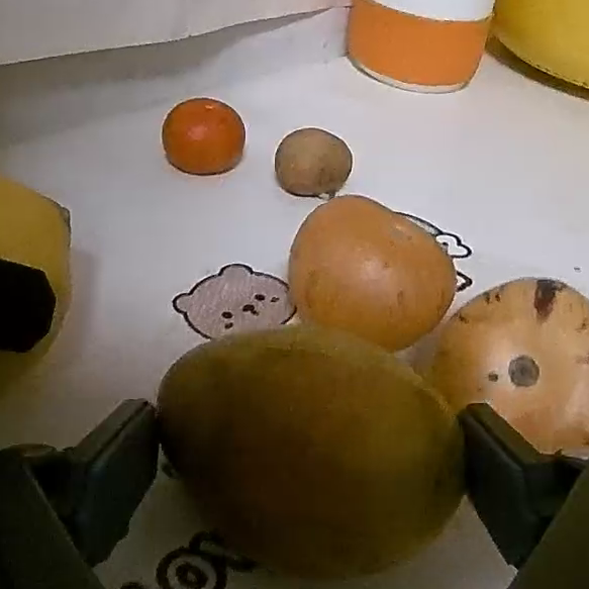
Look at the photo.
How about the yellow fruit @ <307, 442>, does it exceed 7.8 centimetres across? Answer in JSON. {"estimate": false}
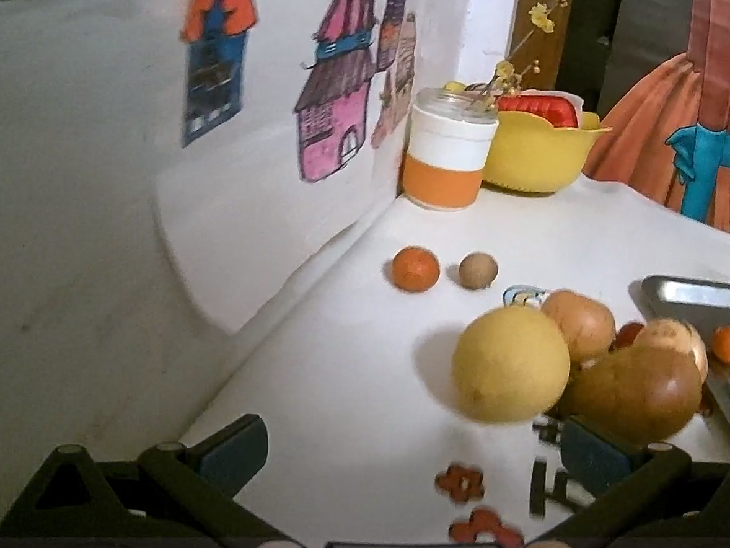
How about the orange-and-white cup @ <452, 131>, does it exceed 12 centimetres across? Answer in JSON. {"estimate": false}
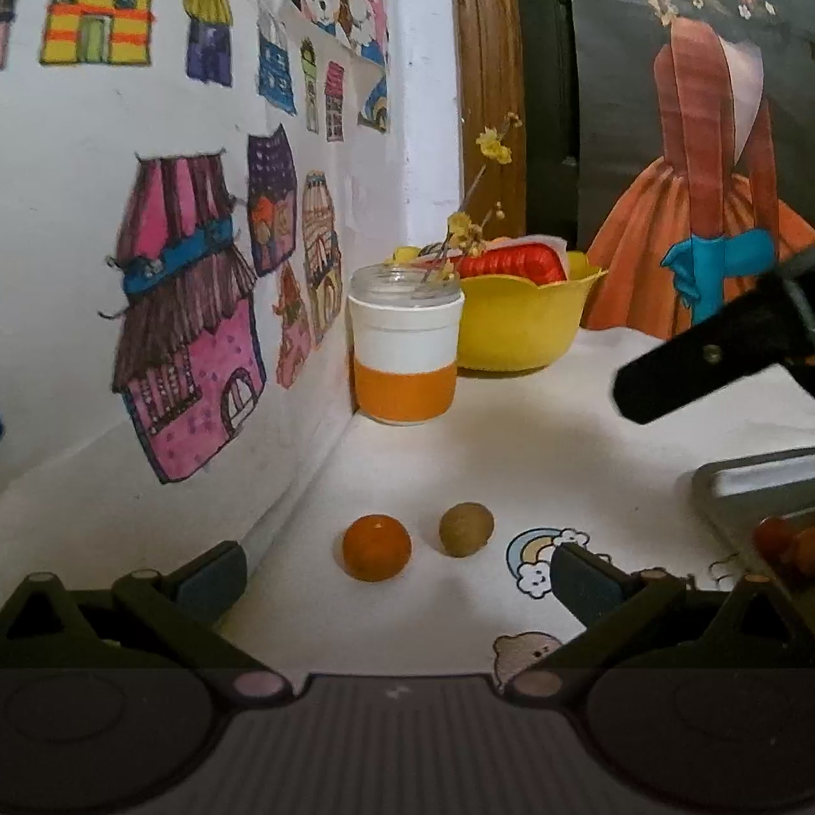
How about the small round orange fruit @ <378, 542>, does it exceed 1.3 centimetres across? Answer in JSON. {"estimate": true}
